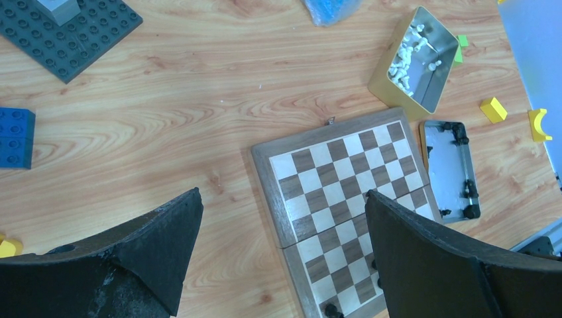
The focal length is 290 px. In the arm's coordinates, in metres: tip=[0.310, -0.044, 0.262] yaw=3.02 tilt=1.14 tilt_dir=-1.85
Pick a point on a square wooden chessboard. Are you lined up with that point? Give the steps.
Square wooden chessboard: pixel (321, 165)
Where the gripper would land if it went straight down: (219, 212)
Offset right in the picture ≈ 0.138 m
Offset up in the picture ≈ 0.070 m
Picture right, in the arm's axes = (cos(yaw), sin(yaw)) = (cos(3.02), sin(3.02)) = (-0.993, 0.121)
Picture up, in the arm's axes = (-sin(yaw), cos(yaw)) = (-0.121, -0.993)
Move = offset right * picture right + offset up * picture up = 0.138 * (-0.993, 0.121) + 0.070 * (-0.121, -0.993) = (-0.146, -0.053) m
New position = tip + move = (0.310, -0.044) + (-0.146, -0.053) = (0.164, -0.097) m
Distance to move = sqrt((-0.146)^2 + (-0.053)^2) = 0.155 m
Lined up (within 0.02 m)? 0.155 >= 0.02, so no
